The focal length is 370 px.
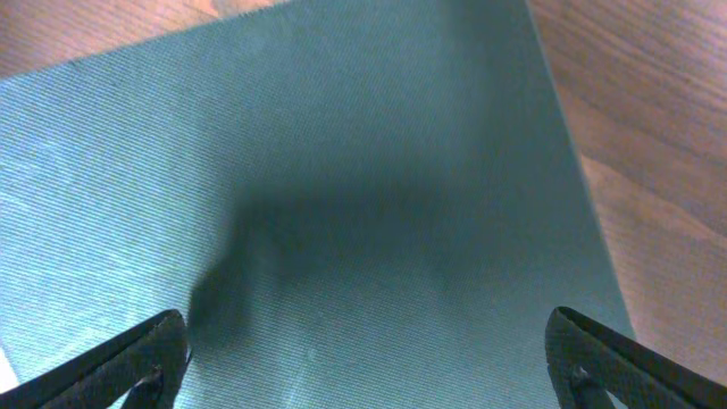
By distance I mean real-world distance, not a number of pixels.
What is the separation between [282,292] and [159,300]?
3.8 centimetres

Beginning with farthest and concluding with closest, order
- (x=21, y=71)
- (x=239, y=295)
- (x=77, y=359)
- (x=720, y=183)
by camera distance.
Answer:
(x=720, y=183)
(x=21, y=71)
(x=239, y=295)
(x=77, y=359)

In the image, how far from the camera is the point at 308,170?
4.62 inches

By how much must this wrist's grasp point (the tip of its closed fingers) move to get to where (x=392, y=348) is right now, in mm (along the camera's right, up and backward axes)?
(11, -14, -30)

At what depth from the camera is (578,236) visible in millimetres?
127

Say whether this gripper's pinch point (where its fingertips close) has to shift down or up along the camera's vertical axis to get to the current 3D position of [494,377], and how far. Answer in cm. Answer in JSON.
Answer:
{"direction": "down", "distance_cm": 2.7}

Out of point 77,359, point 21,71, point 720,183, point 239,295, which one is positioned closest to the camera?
point 77,359

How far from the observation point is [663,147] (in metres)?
0.213

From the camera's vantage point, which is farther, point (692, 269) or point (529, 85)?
point (692, 269)

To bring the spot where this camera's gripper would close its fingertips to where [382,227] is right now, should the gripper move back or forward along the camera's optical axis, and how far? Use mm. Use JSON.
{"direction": "forward", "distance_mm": 26}

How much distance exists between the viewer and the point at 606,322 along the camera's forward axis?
0.426ft

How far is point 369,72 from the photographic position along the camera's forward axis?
0.117m

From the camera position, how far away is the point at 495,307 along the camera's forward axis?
127mm

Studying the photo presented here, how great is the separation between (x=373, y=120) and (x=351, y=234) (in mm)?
37

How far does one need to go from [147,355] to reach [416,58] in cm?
11.0

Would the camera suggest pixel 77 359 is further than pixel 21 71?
No

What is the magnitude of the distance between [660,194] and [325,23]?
0.721 ft

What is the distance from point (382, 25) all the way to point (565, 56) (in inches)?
5.61

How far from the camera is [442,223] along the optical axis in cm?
12.3

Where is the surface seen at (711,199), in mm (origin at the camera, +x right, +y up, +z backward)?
(209, 2, -218)

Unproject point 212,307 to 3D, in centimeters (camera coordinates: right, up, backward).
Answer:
(-4.7, -3.3, -11.6)

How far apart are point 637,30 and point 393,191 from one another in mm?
194

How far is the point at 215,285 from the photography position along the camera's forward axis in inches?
4.57

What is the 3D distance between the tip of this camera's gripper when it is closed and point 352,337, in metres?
0.030

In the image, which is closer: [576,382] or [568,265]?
[576,382]

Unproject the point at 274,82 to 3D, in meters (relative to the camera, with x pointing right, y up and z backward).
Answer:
(-0.027, 0.038, -0.115)

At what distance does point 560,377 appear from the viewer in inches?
3.28
